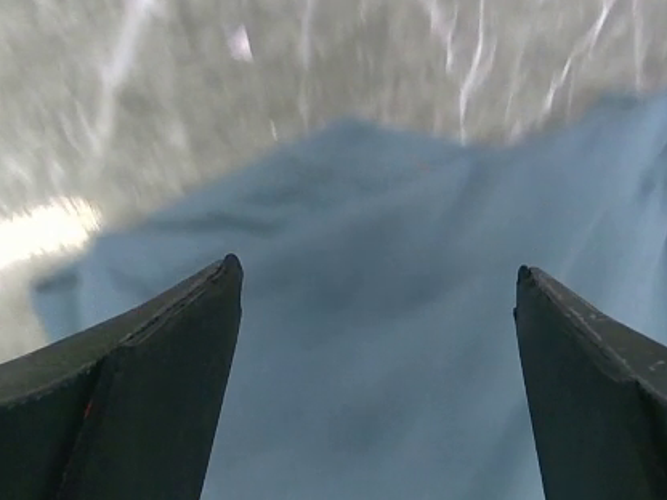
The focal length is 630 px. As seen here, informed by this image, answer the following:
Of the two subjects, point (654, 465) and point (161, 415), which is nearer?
point (654, 465)

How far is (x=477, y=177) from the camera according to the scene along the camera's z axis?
0.950ft

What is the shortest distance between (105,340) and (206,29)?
0.192m

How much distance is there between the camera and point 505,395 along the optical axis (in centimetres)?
28.9

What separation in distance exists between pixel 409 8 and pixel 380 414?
7.27 inches

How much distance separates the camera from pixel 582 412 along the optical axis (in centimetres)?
9.4

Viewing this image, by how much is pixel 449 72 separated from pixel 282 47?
7.9 centimetres

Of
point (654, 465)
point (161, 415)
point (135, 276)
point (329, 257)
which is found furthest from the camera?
point (329, 257)

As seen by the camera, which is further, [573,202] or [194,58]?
[573,202]

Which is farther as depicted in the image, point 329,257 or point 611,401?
point 329,257

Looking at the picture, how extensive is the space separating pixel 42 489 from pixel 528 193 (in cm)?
25.0

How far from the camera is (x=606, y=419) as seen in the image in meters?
0.083

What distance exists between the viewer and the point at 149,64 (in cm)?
25.4

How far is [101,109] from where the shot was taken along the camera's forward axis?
0.250 meters

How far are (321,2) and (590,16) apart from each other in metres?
0.147

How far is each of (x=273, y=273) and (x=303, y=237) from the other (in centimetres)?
1.9

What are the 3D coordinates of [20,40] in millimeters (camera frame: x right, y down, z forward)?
(-117, -79, 242)

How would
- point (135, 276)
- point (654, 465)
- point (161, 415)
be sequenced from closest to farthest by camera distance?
point (654, 465) < point (161, 415) < point (135, 276)

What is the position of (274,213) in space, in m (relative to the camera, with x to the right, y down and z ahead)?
(-0.024, -0.015, 0.267)

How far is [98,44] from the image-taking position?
0.249m

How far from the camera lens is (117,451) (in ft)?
0.305

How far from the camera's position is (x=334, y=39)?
10.79 inches

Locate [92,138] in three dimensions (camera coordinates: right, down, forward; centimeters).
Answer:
(-9.2, -4.3, 24.9)
